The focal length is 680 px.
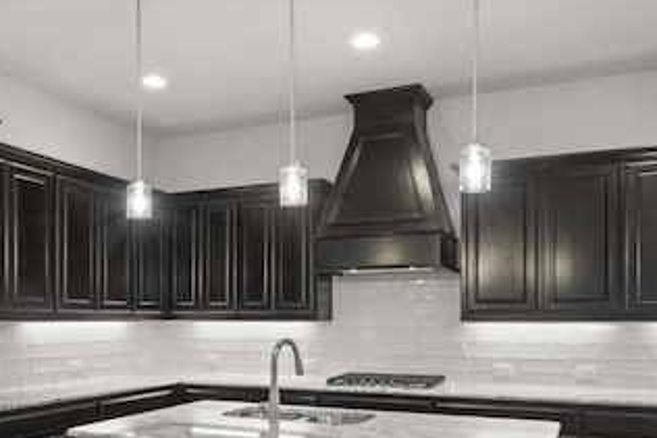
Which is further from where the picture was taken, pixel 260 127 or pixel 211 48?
pixel 260 127

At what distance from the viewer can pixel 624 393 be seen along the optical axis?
4432 millimetres

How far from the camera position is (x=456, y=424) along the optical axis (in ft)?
9.59

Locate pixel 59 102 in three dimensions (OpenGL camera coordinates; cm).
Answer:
(-205, 87, -520)

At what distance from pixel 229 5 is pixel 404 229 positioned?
6.15 ft

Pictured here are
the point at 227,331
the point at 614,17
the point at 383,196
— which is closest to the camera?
the point at 614,17

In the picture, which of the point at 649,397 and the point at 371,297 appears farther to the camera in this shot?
the point at 371,297

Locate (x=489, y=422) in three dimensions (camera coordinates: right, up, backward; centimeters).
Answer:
(73, -93, -302)

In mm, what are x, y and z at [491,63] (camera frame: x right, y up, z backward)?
(1048, 987, -4628)

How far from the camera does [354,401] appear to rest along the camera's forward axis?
467cm

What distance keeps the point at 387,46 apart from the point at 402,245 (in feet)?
4.27

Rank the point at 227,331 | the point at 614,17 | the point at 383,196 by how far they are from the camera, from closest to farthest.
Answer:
the point at 614,17 → the point at 383,196 → the point at 227,331

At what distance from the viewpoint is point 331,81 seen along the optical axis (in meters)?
4.95

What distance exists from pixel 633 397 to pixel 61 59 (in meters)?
4.23

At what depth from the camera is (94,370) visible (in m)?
5.25

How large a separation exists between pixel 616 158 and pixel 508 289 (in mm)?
1075

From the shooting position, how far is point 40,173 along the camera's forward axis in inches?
175

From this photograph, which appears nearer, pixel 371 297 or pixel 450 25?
pixel 450 25

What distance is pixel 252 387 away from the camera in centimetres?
506

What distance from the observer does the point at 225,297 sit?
553cm

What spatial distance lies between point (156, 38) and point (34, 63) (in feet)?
3.16

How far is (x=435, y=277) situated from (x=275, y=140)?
184 centimetres

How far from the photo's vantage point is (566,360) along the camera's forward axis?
4.80 metres
